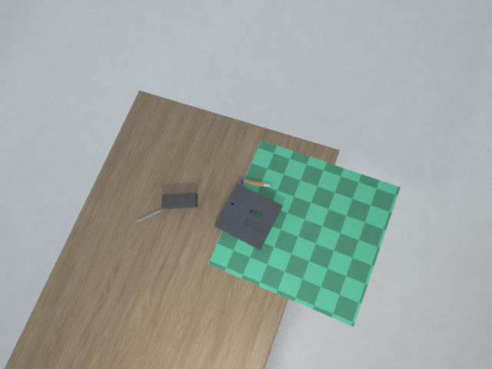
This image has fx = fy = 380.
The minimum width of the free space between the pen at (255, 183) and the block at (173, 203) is 0.12 m.
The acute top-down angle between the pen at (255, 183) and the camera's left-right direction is 12 deg.
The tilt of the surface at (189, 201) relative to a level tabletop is 0 deg.
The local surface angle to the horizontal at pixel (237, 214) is 0 deg.
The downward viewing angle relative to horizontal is 72 deg.
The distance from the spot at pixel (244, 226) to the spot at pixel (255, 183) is 0.12 m.
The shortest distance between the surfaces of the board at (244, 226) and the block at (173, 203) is 0.07 m.
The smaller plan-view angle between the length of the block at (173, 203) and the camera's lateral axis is 1 deg.
